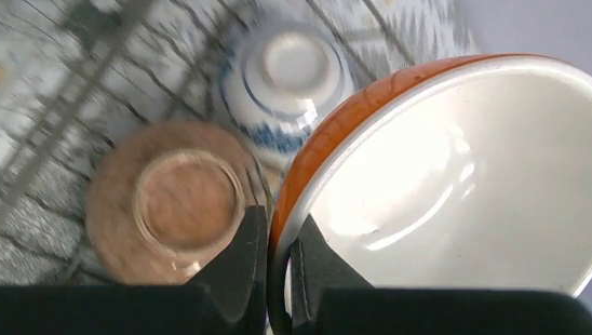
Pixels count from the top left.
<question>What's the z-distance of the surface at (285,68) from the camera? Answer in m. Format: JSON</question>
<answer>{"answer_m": 0.328}</answer>
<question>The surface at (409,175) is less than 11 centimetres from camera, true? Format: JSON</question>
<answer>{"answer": false}</answer>
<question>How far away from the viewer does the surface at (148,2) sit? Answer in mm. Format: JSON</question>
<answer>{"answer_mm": 337}</answer>
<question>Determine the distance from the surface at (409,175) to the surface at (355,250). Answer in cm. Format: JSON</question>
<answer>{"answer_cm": 3.4}</answer>
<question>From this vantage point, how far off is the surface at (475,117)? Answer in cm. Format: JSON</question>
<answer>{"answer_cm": 15.9}</answer>
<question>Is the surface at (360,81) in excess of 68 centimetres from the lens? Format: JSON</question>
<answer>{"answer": false}</answer>
